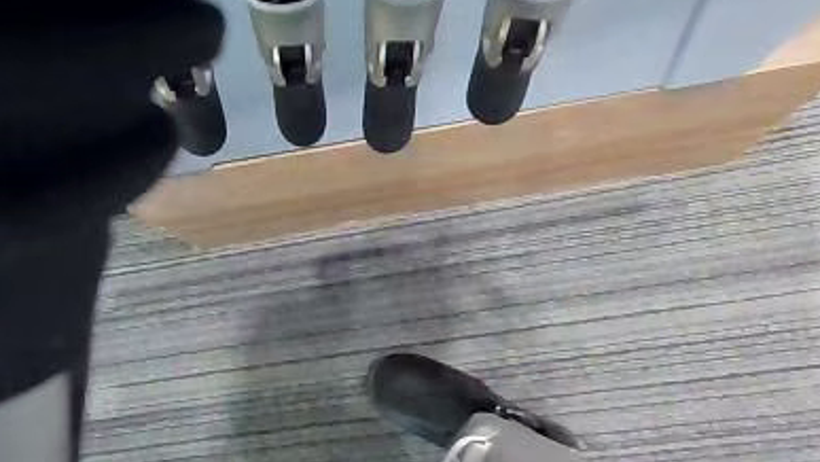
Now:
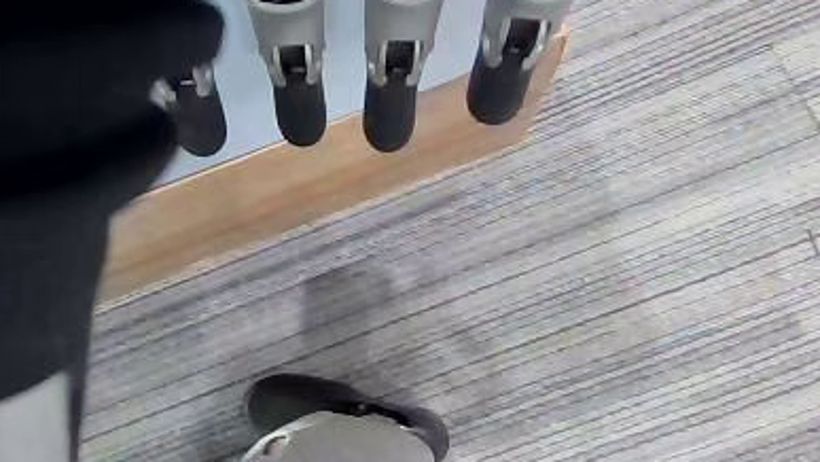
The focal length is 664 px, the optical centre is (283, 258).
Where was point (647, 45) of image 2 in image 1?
out of view
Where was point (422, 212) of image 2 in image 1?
[599, 218]
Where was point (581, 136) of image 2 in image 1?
[798, 170]
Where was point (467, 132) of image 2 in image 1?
[689, 140]
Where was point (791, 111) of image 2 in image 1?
out of view
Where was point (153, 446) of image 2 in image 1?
[265, 395]
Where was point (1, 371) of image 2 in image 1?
on the gripper
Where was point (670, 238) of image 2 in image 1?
out of view
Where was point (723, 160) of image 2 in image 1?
out of view
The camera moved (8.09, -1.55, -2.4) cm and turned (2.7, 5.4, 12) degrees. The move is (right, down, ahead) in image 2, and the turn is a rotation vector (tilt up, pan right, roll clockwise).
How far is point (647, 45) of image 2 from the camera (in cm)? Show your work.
Match in image 1: out of view, so can't triangulate
Depth by eye ~ 66.4 cm
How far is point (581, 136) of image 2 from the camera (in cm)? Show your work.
Match in image 1: (798, 170)
Lens distortion: small
With the camera's turn undone = (798, 170) rotated by (-2.7, -5.4, -12) degrees = (677, 115)
Disparity in x = 677 - 581 = 96 px
Pixels from centre = 677 - 283 = 394 px
Depth = (focal length * move right - pixels from centre * move ahead) / disparity = (664 * 8.09 - 394 * (-2.4)) / 96 = (5371.76 - (-945.6)) / 96 = 6317.36 / 96 = 65.8 cm
